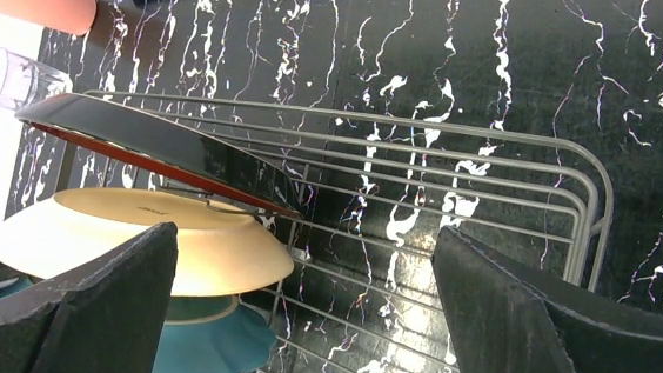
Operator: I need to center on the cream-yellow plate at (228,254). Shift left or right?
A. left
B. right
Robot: A
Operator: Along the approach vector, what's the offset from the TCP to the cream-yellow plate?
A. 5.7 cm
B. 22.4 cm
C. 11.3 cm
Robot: A
